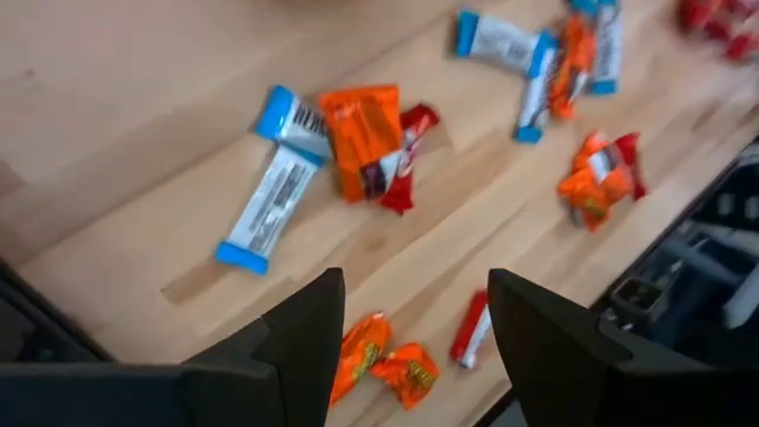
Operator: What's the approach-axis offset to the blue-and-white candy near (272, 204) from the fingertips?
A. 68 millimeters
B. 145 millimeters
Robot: B
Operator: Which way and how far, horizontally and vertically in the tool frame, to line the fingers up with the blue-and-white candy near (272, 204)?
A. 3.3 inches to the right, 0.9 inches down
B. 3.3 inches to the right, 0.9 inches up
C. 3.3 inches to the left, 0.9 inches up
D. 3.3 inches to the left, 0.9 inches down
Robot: D
